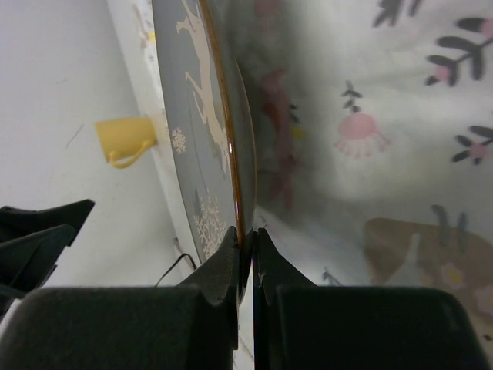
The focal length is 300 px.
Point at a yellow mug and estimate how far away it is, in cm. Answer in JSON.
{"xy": [125, 138], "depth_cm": 56.5}
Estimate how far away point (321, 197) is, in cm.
15.0
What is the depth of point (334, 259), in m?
0.157
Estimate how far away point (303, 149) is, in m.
0.151
